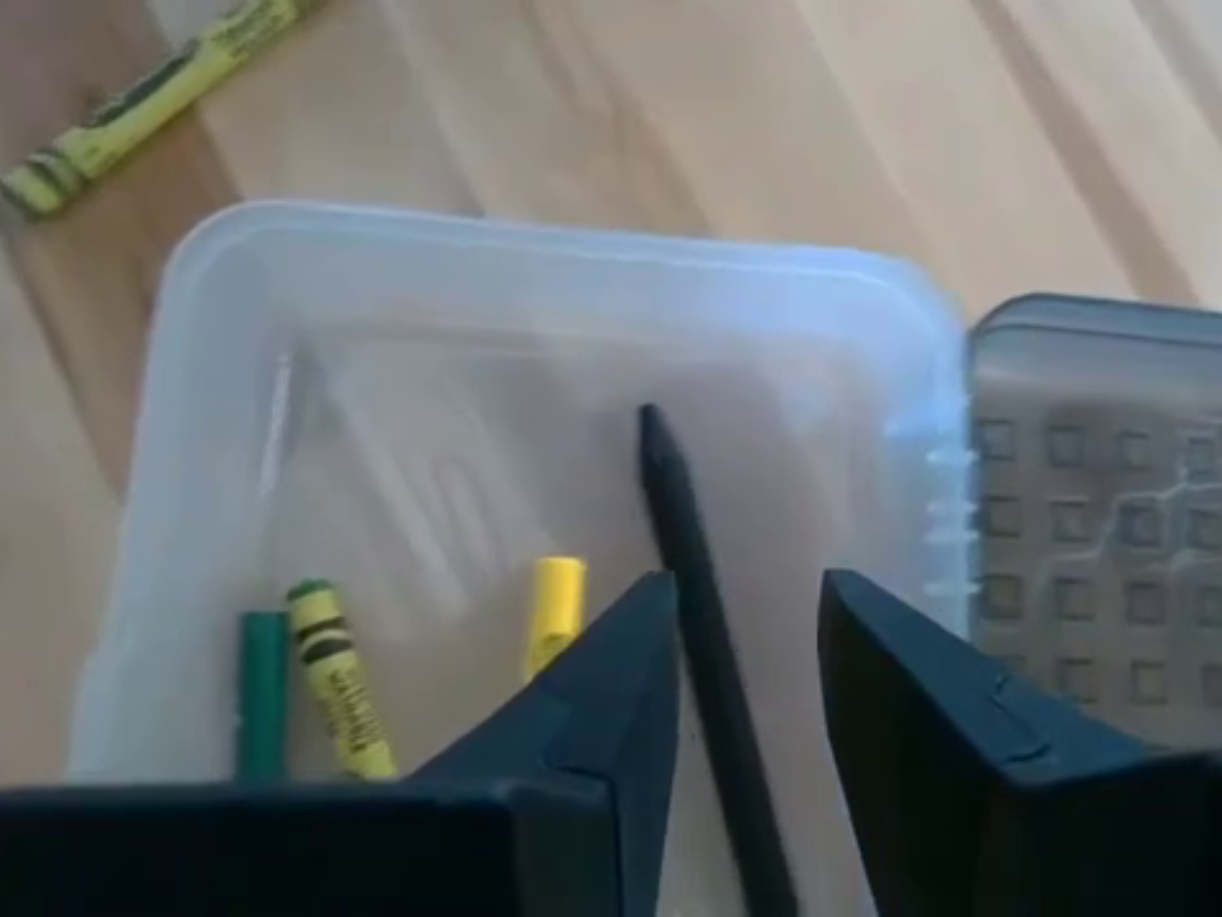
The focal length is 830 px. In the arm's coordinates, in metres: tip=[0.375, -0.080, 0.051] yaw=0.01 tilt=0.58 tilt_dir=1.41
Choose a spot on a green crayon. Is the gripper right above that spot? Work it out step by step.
Green crayon: pixel (263, 689)
Going straight down, the gripper lands at: (686, 613)
Gap right in the image ~ -0.077 m
Gap up in the image ~ -0.013 m
Image right, in the arm's axes = (cos(yaw), sin(yaw)) = (cos(0.01), sin(0.01)) = (1.000, 0.010)
Image up, in the arm's axes = (-sin(yaw), cos(yaw)) = (-0.010, 1.000)
Move = gap right * image right + gap up * image up = -0.077 * (1.000, 0.010) + (-0.013) * (-0.010, 1.000) = (-0.077, -0.014) m
Target = tip + move = (0.375, -0.080) + (-0.077, -0.014) = (0.298, -0.094) m
Length of the move = sqrt((-0.077)**2 + (-0.014)**2) = 0.078 m
Lined up (within 0.02 m)? 0.078 >= 0.02, so no
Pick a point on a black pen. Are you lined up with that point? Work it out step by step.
Black pen: pixel (681, 551)
Going straight down, the gripper lands at: (686, 613)
Gap right in the image ~ -0.001 m
Gap up in the image ~ 0.013 m
Image right, in the arm's axes = (cos(yaw), sin(yaw)) = (cos(0.01), sin(0.01)) = (1.000, 0.010)
Image up, in the arm's axes = (-sin(yaw), cos(yaw)) = (-0.010, 1.000)
Move = gap right * image right + gap up * image up = -0.001 * (1.000, 0.010) + 0.013 * (-0.010, 1.000) = (-0.001, 0.013) m
Target = tip + move = (0.375, -0.080) + (-0.001, 0.013) = (0.374, -0.067) m
Length of the move = sqrt((-0.001)**2 + 0.013**2) = 0.013 m
Lined up (within 0.02 m)? 0.013 < 0.02, so yes
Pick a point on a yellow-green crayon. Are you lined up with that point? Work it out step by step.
Yellow-green crayon: pixel (337, 676)
Going straight down, the gripper lands at: (686, 613)
Gap right in the image ~ -0.064 m
Gap up in the image ~ -0.011 m
Image right, in the arm's axes = (cos(yaw), sin(yaw)) = (cos(0.01), sin(0.01)) = (1.000, 0.010)
Image up, in the arm's axes = (-sin(yaw), cos(yaw)) = (-0.010, 1.000)
Move = gap right * image right + gap up * image up = -0.064 * (1.000, 0.010) + (-0.011) * (-0.010, 1.000) = (-0.064, -0.012) m
Target = tip + move = (0.375, -0.080) + (-0.064, -0.012) = (0.311, -0.092) m
Length of the move = sqrt((-0.064)**2 + (-0.012)**2) = 0.065 m
Lined up (within 0.02 m)? 0.065 >= 0.02, so no
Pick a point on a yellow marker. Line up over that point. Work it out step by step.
Yellow marker: pixel (558, 607)
Going straight down, the gripper lands at: (686, 613)
Gap right in the image ~ -0.025 m
Gap up in the image ~ 0.001 m
Image right, in the arm's axes = (cos(yaw), sin(yaw)) = (cos(0.01), sin(0.01)) = (1.000, 0.010)
Image up, in the arm's axes = (-sin(yaw), cos(yaw)) = (-0.010, 1.000)
Move = gap right * image right + gap up * image up = -0.025 * (1.000, 0.010) + 0.001 * (-0.010, 1.000) = (-0.025, 0.001) m
Target = tip + move = (0.375, -0.080) + (-0.025, 0.001) = (0.350, -0.079) m
Length of the move = sqrt((-0.025)**2 + 0.001**2) = 0.025 m
Already lined up (within 0.02 m)? 0.025 >= 0.02, so no
